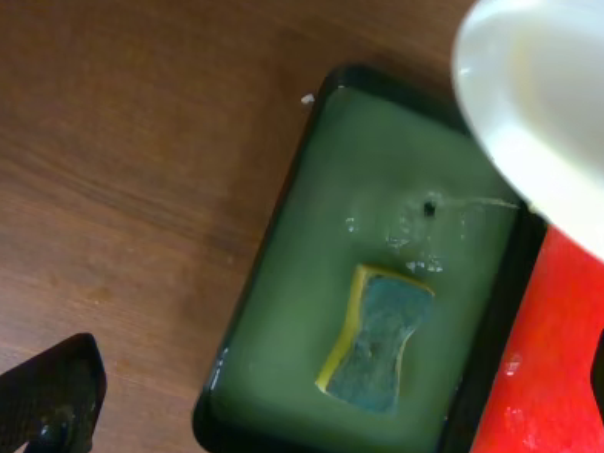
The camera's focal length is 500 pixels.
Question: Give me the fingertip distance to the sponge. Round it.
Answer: 26 centimeters

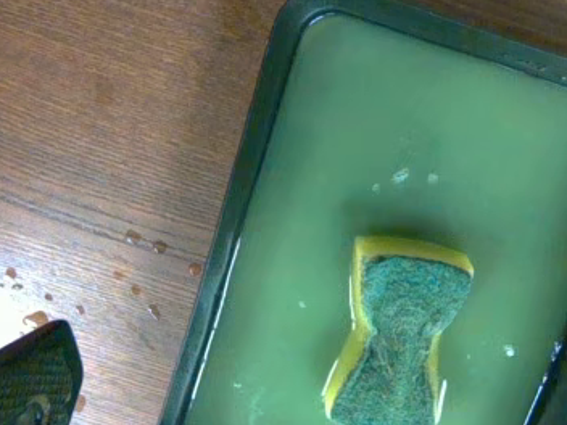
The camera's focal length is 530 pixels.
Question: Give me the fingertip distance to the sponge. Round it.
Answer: 15 centimeters

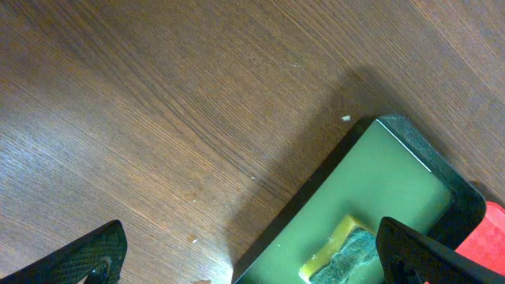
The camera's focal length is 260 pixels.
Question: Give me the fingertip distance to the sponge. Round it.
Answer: 24 centimeters

